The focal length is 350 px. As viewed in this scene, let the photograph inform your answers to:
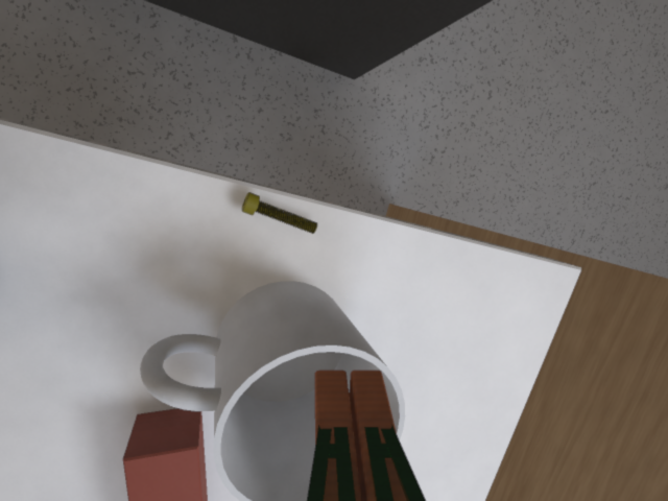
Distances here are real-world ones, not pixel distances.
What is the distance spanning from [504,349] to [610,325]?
29.1 centimetres

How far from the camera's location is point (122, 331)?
0.665ft

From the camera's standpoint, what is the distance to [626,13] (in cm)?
120.8

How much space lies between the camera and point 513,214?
1.271 metres

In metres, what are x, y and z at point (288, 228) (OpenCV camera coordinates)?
(-0.030, -0.014, 0.219)

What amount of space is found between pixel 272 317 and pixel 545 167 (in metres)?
1.357

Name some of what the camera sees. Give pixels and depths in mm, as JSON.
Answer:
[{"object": "block", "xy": [166, 457], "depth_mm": 191}, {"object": "bolt", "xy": [277, 213], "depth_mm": 205}, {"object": "mug", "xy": [277, 399], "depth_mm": 242}]

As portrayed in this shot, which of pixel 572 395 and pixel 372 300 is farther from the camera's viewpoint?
pixel 572 395

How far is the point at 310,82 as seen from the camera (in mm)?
953

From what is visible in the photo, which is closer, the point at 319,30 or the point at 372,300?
the point at 372,300

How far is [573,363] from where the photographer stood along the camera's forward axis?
20.50 inches

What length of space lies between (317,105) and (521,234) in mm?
854

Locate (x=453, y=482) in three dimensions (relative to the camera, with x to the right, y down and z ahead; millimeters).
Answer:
(105, 208, 324)

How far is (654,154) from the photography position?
4.606 feet

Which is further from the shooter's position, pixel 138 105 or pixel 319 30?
pixel 138 105

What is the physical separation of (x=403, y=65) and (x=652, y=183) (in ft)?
3.735

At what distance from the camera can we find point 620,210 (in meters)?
1.422

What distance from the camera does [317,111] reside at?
977 mm
